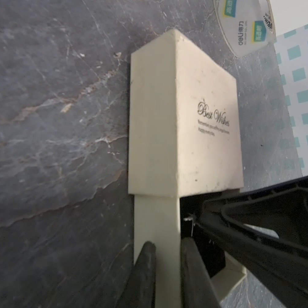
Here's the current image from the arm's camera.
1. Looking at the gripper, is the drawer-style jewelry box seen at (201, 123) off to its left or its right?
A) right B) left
A
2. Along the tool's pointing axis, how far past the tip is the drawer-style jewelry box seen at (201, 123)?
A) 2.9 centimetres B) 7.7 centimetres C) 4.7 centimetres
C
